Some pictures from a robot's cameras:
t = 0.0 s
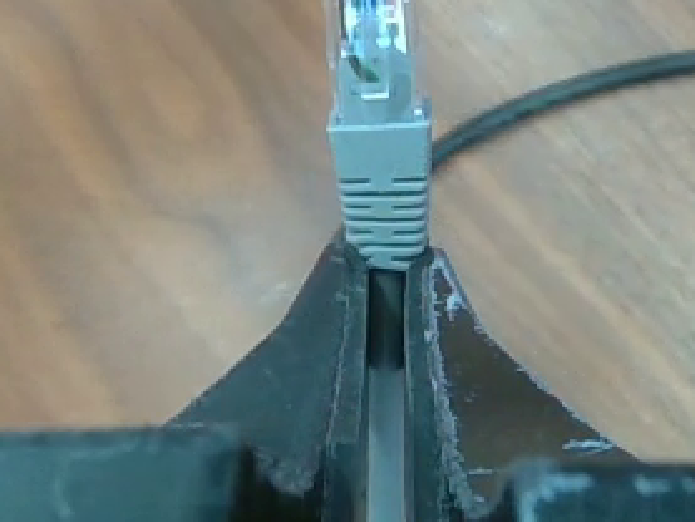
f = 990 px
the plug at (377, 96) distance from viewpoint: 12.2 cm
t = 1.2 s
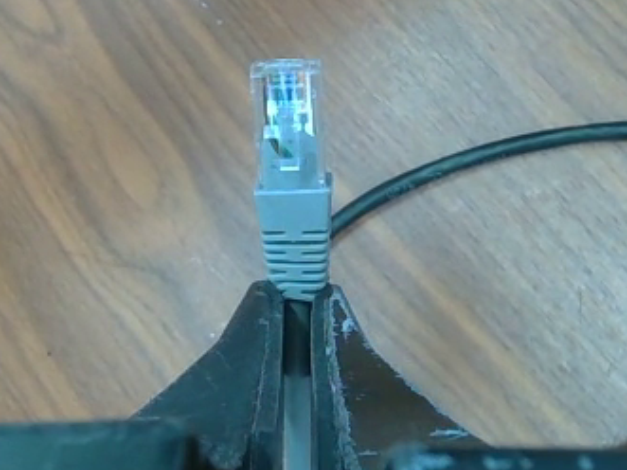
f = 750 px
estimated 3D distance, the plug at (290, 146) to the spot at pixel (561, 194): 16.0 cm
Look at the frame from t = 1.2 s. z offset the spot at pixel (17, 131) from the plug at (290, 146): 18.3 cm
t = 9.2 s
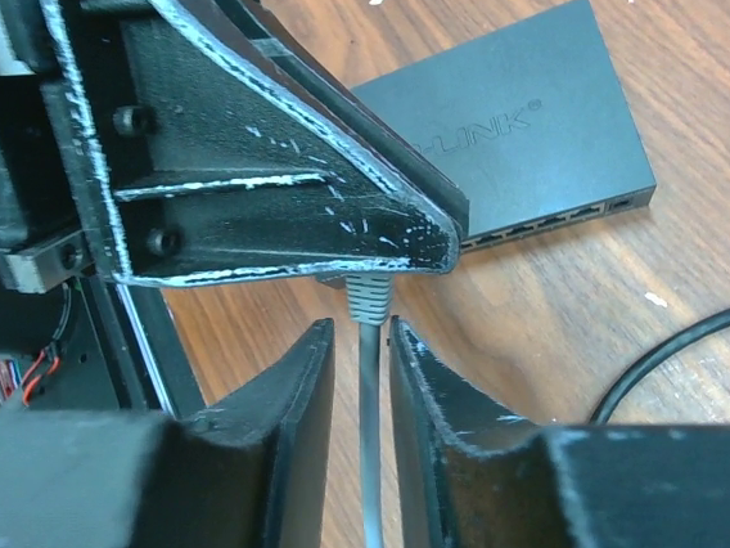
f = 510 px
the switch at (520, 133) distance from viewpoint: 23.1 cm
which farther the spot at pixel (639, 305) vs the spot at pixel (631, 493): the spot at pixel (639, 305)
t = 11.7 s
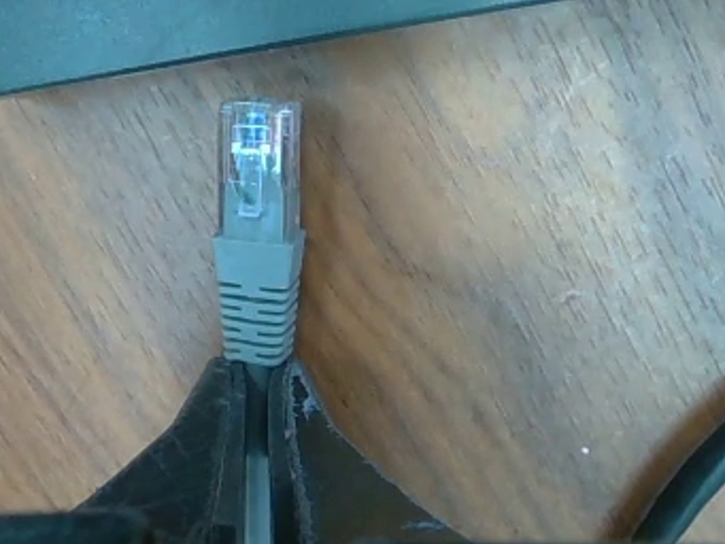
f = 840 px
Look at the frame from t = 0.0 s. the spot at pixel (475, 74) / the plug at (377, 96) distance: 17.8 cm
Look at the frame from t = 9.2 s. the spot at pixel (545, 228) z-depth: 23.7 cm
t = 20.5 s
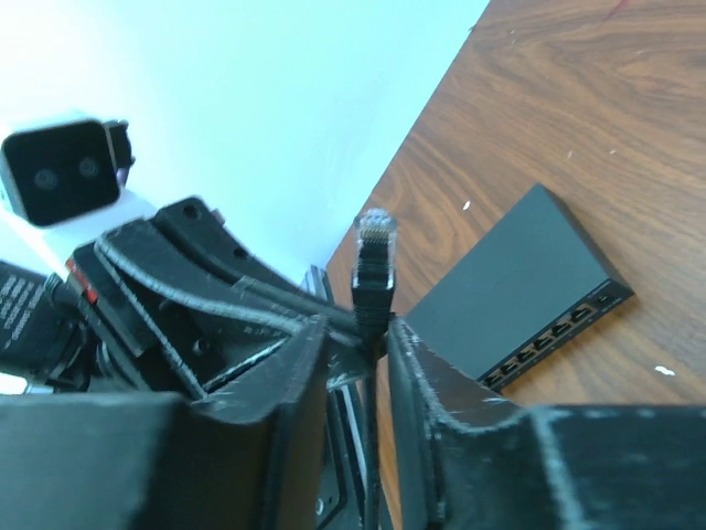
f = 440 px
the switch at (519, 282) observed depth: 28.4 cm
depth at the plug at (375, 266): 12.0 cm
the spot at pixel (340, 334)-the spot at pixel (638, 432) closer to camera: the spot at pixel (638, 432)
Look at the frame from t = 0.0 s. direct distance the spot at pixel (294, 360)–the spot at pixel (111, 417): 22.8 cm
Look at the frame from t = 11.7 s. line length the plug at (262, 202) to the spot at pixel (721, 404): 8.6 cm
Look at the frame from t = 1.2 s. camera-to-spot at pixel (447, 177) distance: 26.4 cm
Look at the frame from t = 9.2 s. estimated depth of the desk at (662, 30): 24.0 cm
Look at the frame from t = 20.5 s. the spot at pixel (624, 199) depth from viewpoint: 26.7 cm
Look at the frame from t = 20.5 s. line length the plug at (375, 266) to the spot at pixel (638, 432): 8.9 cm
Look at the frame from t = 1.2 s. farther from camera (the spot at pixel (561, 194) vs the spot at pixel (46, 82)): the spot at pixel (46, 82)
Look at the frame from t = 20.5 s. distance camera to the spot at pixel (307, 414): 9.0 cm
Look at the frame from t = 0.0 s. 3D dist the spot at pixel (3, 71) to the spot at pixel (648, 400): 23.1 cm
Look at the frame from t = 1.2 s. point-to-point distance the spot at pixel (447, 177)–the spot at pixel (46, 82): 16.8 cm
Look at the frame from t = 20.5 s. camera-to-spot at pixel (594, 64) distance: 33.4 cm
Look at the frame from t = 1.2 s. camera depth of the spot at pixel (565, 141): 25.3 cm
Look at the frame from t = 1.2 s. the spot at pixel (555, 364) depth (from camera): 25.3 cm
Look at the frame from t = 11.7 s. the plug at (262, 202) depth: 12.6 cm
